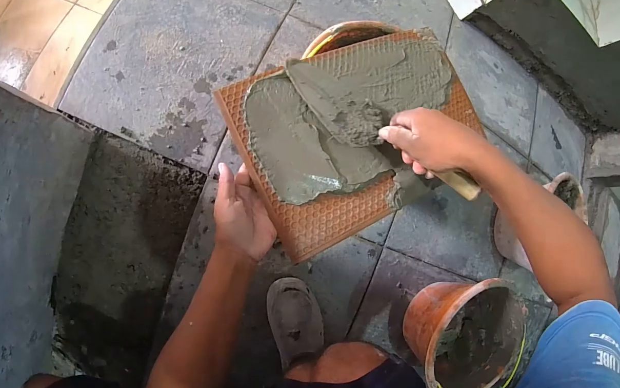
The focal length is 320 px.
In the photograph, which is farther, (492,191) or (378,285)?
(378,285)

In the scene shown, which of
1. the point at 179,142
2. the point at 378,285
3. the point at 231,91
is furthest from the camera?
the point at 378,285

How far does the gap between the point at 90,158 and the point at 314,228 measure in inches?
19.97

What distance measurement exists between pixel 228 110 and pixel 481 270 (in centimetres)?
74.2

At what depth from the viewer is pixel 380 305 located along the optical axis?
26.56 inches

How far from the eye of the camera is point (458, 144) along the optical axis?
0.298m

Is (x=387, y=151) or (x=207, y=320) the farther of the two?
(x=387, y=151)

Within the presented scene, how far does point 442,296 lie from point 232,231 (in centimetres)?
46.6

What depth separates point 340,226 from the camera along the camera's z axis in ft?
1.404

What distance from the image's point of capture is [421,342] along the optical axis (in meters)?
0.565

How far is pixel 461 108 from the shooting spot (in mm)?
487

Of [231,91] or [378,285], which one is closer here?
[231,91]

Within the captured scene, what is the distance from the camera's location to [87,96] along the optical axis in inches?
21.12

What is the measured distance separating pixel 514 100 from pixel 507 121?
87 millimetres

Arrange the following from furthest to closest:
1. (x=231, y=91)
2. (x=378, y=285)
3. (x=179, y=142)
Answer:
(x=378, y=285)
(x=179, y=142)
(x=231, y=91)

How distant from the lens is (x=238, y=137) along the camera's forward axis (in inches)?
15.97

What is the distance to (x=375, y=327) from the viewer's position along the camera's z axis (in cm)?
67.0

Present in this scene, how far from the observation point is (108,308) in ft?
1.799

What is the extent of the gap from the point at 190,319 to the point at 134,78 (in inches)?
20.09

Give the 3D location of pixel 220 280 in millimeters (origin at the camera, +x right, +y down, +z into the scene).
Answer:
(-106, 101, 352)

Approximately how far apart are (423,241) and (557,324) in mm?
471

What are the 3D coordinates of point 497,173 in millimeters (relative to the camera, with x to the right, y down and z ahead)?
(192, -21, 281)

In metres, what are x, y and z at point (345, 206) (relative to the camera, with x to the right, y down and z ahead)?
(0.049, 0.017, 0.431)
